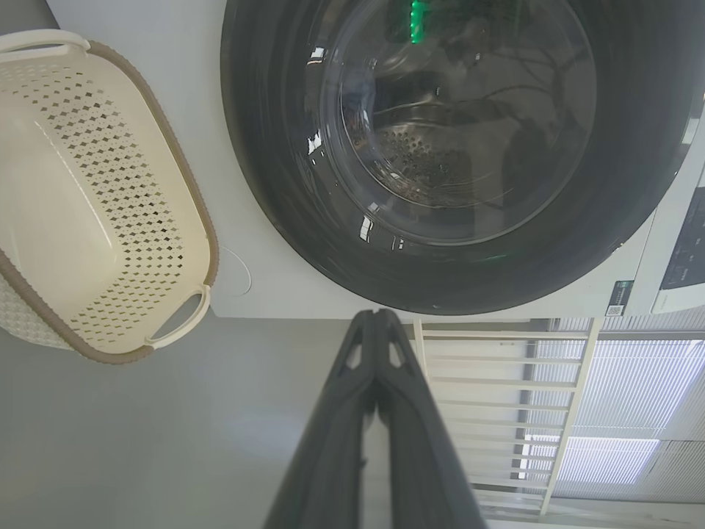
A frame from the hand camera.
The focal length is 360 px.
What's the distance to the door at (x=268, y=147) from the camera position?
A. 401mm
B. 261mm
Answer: A
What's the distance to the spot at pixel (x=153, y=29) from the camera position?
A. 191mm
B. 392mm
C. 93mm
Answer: B
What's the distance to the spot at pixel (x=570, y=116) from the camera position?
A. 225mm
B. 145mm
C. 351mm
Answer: C
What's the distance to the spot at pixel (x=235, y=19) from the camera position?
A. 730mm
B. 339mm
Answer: B
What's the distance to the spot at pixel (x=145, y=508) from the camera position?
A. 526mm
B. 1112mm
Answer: A
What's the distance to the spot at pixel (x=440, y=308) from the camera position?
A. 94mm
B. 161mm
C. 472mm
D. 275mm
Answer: C
